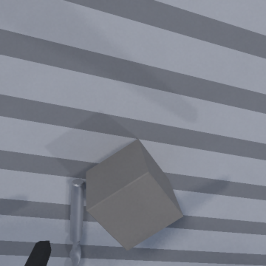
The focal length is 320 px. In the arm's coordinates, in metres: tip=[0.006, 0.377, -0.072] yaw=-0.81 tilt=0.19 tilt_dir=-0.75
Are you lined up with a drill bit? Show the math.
Drill bit: pixel (76, 219)
Spot straight below the gripper: (168, 212)
Gap right in the picture ≈ -0.044 m
Gap up in the picture ≈ -0.019 m
Picture right, in the arm's axes = (cos(yaw), sin(yaw)) = (cos(-0.81), sin(-0.81)) = (0.689, -0.724)
Picture up, in the arm's axes = (-sin(yaw), cos(yaw)) = (0.724, 0.689)
Move = gap right · picture right + gap up · picture up = -0.044 · (0.689, -0.724) + (-0.019) · (0.724, 0.689) = (-0.044, 0.019) m
Target = tip + move = (0.006, 0.377) + (-0.044, 0.019) = (-0.038, 0.396) m
Distance to move = √((-0.044)² + 0.019²) = 0.048 m
Lined up (within 0.02 m)? 0.048 ≥ 0.02, so no
